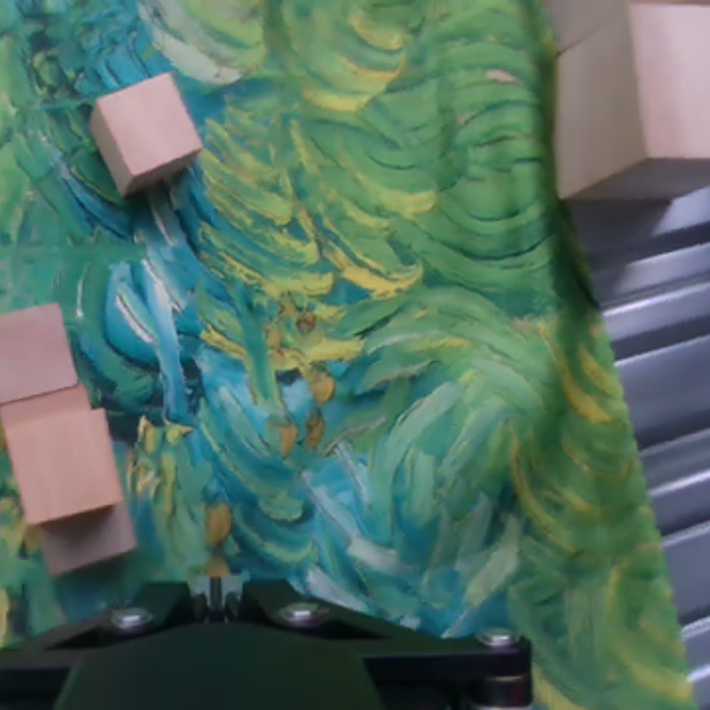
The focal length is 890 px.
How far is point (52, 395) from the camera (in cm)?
30.9
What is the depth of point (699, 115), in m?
0.339
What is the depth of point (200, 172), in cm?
35.4
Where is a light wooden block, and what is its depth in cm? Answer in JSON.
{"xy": [18, 338], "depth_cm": 30.8}
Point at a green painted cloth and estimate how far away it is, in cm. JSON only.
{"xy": [342, 354], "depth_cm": 36.0}
